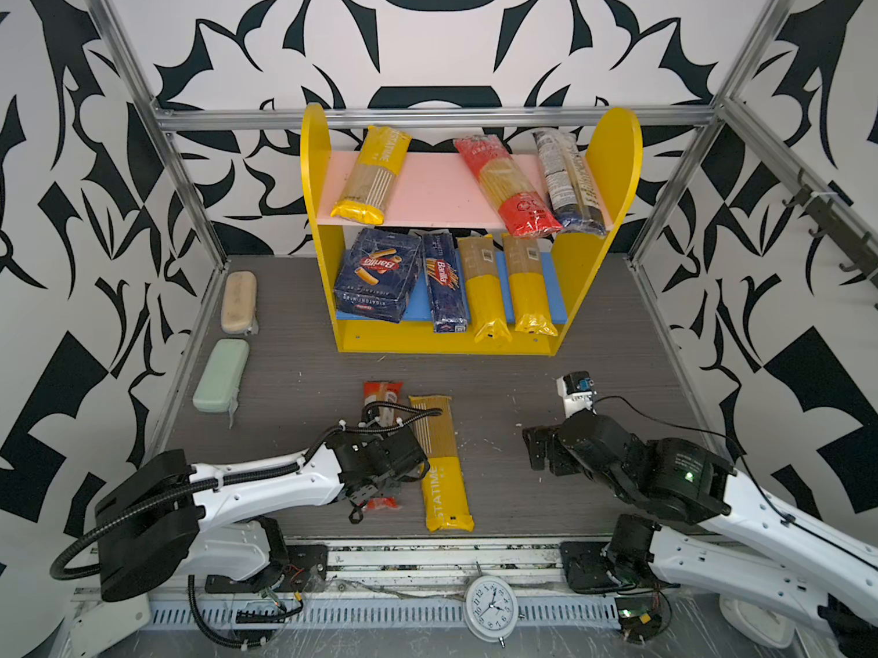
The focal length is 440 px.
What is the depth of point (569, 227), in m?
0.693
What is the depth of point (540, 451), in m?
0.652
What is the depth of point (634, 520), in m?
0.679
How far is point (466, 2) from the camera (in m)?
0.798
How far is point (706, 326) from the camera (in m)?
1.000
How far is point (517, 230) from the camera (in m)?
0.669
